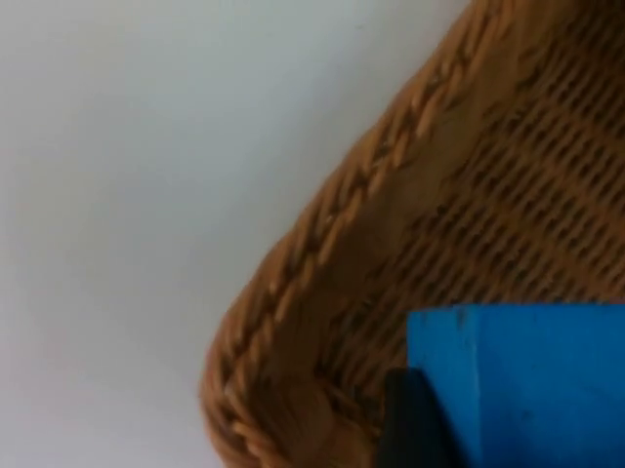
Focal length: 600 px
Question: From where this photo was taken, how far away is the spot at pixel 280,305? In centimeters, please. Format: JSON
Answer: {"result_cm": 17.1}

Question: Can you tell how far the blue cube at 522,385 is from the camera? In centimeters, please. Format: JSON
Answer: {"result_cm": 8.7}

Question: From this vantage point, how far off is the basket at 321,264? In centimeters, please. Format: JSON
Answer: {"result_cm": 17.4}

